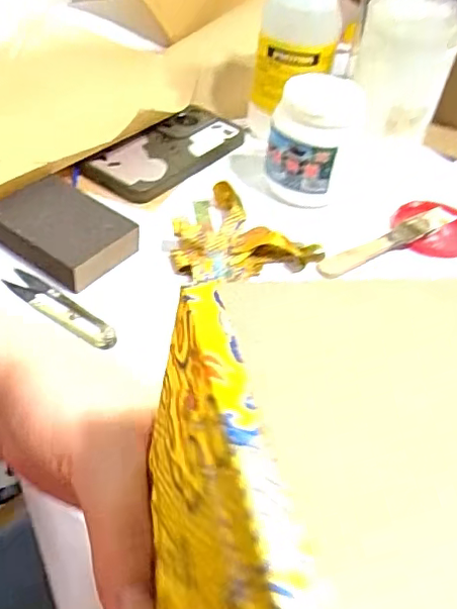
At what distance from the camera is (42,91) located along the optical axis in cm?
51.7

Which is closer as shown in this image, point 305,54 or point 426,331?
point 426,331

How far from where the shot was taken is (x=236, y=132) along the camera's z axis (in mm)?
586

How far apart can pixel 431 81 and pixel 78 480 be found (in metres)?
0.466

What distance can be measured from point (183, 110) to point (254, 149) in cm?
8.3

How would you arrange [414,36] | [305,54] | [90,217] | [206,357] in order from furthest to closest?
[305,54]
[414,36]
[90,217]
[206,357]

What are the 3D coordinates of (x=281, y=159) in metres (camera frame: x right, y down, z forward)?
(0.044, -0.122, 0.488)

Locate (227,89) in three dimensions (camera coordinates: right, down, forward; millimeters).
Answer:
(-1, -230, 624)

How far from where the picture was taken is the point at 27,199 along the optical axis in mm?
449

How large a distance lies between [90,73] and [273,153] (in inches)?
7.45

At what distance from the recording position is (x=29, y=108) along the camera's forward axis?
51.0cm

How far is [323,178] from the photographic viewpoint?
488 millimetres

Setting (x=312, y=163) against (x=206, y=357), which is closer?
(x=206, y=357)

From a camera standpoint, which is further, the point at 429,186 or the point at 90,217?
the point at 429,186

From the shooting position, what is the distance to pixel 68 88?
1.726 ft

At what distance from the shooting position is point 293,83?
47.9 centimetres

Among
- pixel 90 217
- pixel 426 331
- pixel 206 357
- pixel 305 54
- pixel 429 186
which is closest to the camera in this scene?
pixel 206 357

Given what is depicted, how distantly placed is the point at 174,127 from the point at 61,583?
0.426 m

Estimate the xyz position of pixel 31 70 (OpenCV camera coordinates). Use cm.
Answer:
(-17.6, -21.0, 52.4)

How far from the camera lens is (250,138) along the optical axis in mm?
594

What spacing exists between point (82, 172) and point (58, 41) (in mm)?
147

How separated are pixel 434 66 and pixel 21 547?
20.48 inches

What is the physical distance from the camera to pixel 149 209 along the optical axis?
1.634ft
